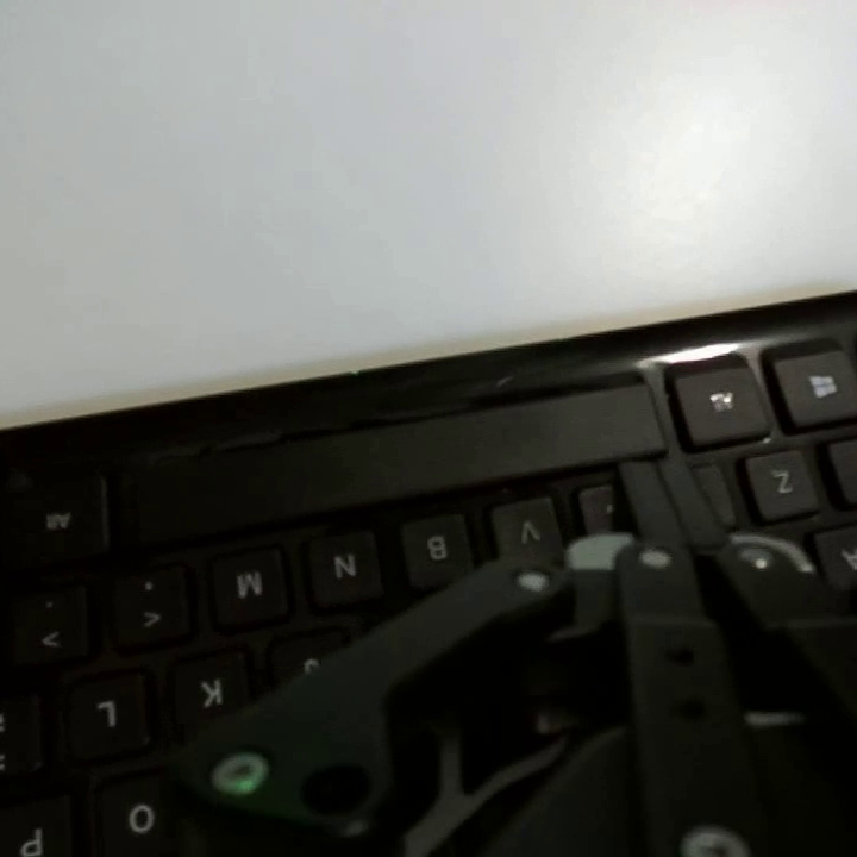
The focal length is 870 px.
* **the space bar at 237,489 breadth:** 16 mm
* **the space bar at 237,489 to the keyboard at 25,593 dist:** 44 mm
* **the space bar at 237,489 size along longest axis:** 111 mm
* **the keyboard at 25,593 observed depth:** 169 mm
